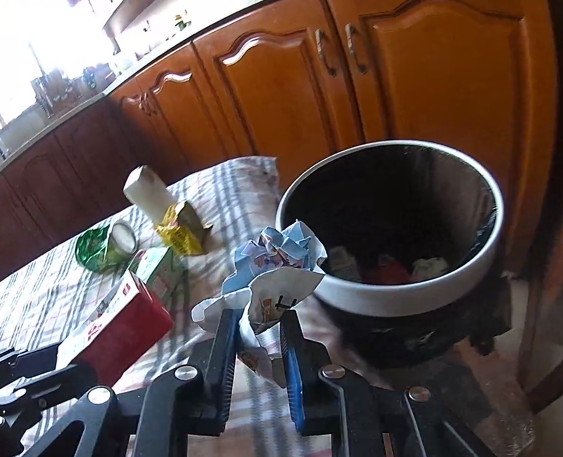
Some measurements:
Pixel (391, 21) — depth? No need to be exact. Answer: approx. 42cm
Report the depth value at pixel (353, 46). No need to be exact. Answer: approx. 49cm
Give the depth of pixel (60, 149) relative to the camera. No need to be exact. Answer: approx. 114cm
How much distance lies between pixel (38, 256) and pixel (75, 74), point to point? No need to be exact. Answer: approx. 119cm
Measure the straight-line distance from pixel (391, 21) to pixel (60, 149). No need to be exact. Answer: approx. 154cm
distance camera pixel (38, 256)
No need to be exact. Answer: approx. 113cm
